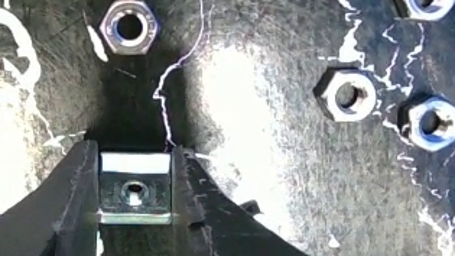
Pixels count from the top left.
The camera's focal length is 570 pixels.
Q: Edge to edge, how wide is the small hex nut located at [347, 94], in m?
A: About 0.015 m across.
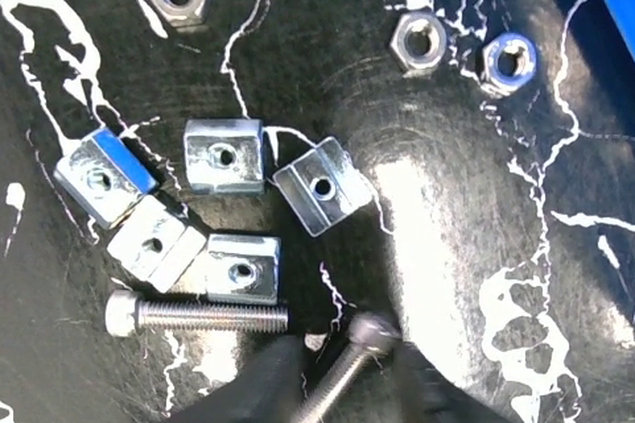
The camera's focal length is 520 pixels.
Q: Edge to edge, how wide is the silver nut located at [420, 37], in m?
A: About 0.014 m across.
